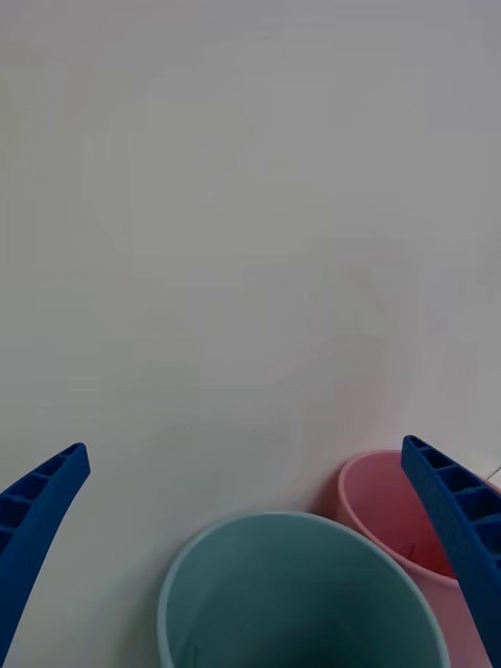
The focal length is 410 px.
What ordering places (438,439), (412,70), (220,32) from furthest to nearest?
1. (438,439)
2. (412,70)
3. (220,32)

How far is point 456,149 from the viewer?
36.2 cm

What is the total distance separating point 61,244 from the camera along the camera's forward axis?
0.183 metres

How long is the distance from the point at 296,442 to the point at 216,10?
0.945ft

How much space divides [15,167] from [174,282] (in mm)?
89

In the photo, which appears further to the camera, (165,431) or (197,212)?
(165,431)

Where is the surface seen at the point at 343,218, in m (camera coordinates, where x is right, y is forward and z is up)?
(0.068, 0.295, 0.085)

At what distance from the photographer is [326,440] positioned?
0.366m

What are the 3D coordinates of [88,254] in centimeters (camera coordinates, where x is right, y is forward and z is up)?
(-7.5, 19.1, 3.8)

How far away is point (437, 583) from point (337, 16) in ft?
1.209

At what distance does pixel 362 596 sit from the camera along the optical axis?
297 mm

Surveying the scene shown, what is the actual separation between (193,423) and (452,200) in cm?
31.7

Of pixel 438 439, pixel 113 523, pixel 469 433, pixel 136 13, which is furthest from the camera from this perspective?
pixel 469 433

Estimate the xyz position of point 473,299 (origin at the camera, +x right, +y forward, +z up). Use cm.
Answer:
(26.4, 48.0, 4.4)

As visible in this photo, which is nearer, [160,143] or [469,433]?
[160,143]

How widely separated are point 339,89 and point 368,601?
1.151 feet

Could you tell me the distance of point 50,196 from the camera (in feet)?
0.572

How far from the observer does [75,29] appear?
0.162 meters

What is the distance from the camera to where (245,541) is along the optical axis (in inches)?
12.17

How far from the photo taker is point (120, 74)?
0.177 meters

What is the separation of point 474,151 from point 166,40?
32.2 cm

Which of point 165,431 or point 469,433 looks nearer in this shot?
point 165,431

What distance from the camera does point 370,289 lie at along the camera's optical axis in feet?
1.118
